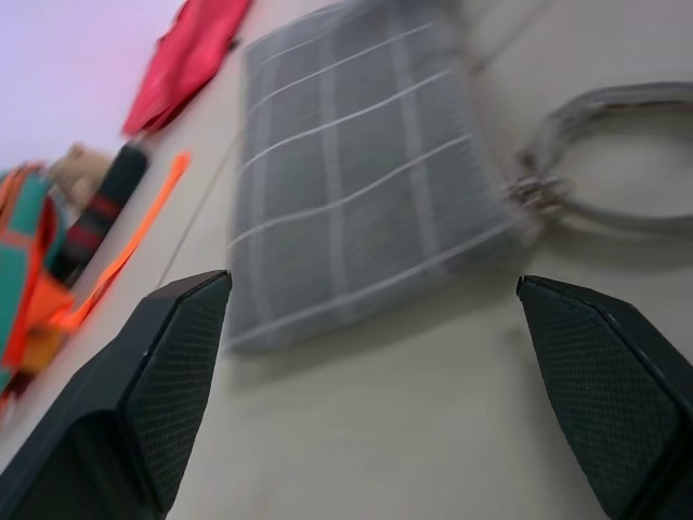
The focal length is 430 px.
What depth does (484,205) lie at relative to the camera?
0.116 m

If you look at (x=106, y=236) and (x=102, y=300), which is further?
(x=106, y=236)

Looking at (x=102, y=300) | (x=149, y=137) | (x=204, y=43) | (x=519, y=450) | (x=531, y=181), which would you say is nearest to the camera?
(x=519, y=450)

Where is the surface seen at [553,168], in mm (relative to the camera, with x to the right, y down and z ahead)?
(58, -26, 117)

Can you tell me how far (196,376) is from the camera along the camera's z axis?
76mm

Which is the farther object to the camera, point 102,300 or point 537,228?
point 102,300

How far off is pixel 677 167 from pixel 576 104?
3.5 cm

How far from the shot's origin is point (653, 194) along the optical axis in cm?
10.0

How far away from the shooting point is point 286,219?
0.160 m

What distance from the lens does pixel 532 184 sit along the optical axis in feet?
0.372

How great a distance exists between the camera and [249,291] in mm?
154

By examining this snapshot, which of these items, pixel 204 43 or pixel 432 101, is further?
pixel 204 43

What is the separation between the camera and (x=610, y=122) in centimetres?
11.5

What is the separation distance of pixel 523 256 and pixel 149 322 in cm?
8.9

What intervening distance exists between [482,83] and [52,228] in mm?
454

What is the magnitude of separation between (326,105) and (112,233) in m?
0.370

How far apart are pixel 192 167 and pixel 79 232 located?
0.599 ft

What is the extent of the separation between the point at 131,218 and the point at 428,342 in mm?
400

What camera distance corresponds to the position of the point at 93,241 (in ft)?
1.523

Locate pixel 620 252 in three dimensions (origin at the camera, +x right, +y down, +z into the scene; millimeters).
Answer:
(65, -2, 98)

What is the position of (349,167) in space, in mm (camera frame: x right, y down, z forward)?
(2, -34, 156)

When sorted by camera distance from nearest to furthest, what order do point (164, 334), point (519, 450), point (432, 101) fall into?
1. point (164, 334)
2. point (519, 450)
3. point (432, 101)

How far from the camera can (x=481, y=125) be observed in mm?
135
